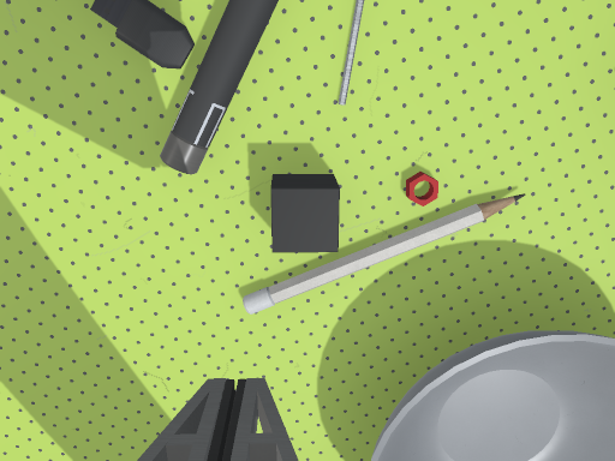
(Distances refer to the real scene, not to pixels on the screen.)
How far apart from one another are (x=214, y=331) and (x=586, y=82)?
204 mm

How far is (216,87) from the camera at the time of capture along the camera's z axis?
18.9cm

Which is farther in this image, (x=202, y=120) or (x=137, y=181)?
(x=137, y=181)

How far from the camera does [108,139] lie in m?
0.21

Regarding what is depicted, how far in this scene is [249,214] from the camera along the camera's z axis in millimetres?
223

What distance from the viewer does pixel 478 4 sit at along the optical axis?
19.9cm

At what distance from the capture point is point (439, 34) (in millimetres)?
202

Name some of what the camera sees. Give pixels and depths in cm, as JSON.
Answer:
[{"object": "plug", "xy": [148, 30], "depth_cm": 19.0}, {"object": "bowl", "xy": [511, 402], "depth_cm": 25.7}, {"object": "block", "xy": [304, 213], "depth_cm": 19.6}, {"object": "pencil", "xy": [375, 253], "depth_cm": 22.2}, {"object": "nut", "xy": [429, 195], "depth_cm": 21.9}, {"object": "marker", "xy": [216, 83], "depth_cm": 18.9}]

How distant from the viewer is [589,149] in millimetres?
220

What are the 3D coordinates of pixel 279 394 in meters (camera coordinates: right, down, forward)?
(-0.015, 0.085, 0.255)

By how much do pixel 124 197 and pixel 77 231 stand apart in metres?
0.03

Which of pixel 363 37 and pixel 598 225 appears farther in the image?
pixel 598 225

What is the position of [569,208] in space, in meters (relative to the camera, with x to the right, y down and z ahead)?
(0.122, -0.010, 0.229)

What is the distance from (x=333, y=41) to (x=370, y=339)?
0.14 meters

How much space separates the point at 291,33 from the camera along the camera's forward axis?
0.20 m

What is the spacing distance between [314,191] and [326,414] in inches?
5.18

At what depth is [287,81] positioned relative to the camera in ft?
0.67
